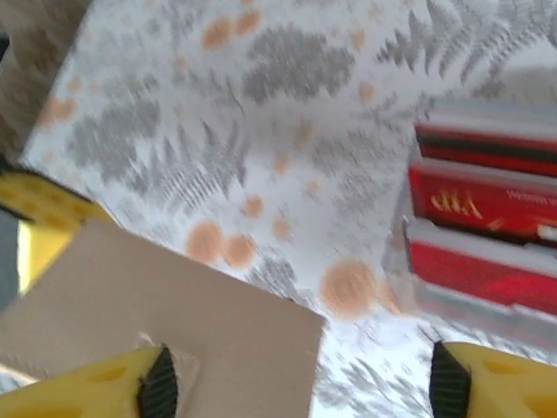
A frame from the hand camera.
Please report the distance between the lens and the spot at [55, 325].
157 mm
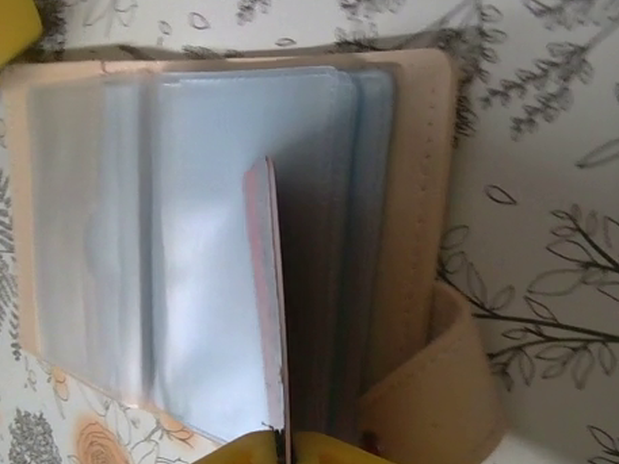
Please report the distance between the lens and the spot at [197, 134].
128 mm
